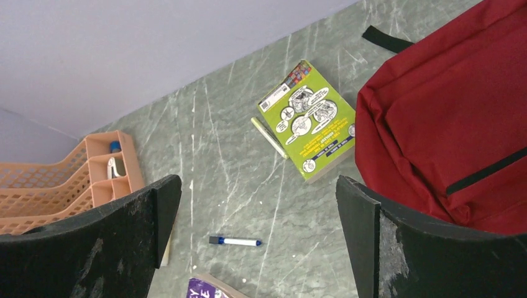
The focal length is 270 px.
The black zipper, left or right of the fingertips, and how much, in centimeters? A rough figure will do. 26 right
If the gripper moves 20 cm in the direction it points, is it still short of the green booklet, or not? Reply YES or NO. YES
From the fingertips, how far forward (along the gripper axis) is the black zipper, in centimeters? A rough figure will do. 9
Identify whether the green booklet is left or right of the gripper in the image. right
